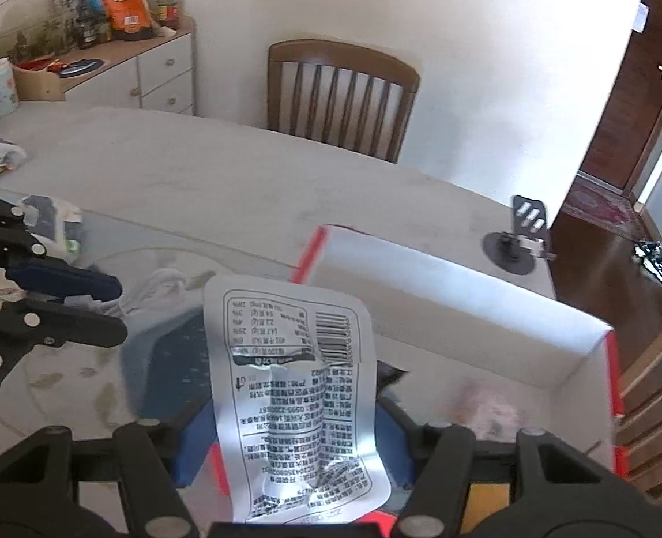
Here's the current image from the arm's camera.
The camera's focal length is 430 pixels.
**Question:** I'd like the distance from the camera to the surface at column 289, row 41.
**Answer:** 45.0 in

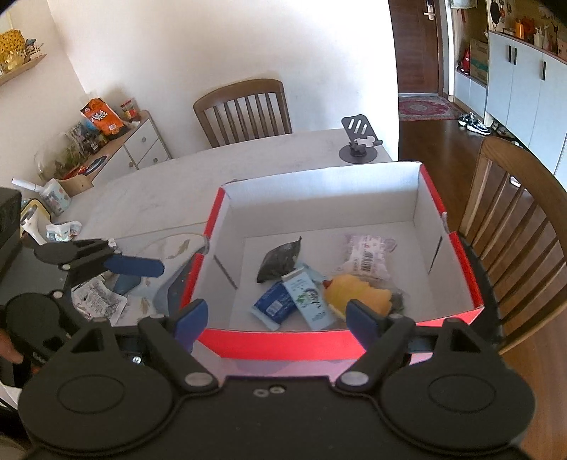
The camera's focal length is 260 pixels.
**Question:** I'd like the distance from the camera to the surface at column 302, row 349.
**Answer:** 9.4 in

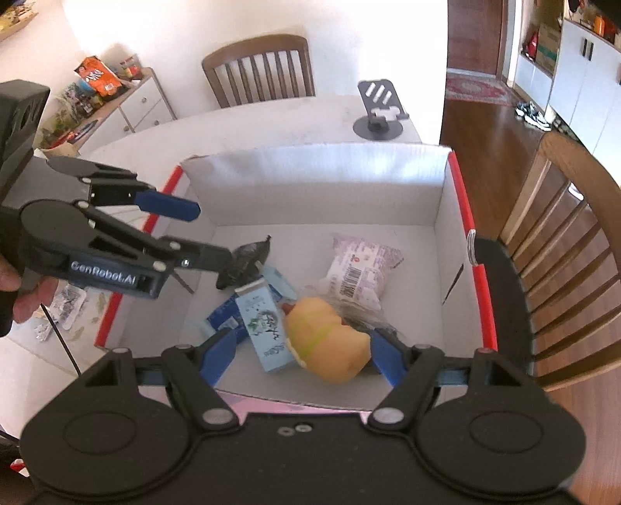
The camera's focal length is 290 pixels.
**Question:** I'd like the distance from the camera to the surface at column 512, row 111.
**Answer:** 63.9 in

